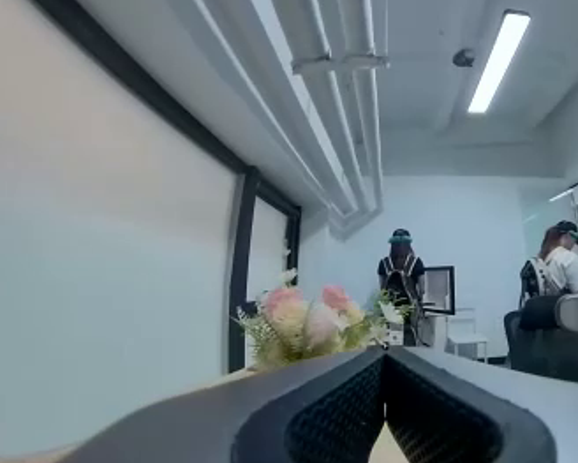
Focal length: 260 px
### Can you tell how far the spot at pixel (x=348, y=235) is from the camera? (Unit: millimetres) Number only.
3347

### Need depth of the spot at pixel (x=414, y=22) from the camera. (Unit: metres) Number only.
1.77

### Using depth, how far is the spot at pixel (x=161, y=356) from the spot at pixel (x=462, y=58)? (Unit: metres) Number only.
2.84

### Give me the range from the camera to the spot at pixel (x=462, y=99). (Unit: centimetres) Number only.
252

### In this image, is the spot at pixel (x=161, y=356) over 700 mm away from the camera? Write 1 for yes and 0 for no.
1

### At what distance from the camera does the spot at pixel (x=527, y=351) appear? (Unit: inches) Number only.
35

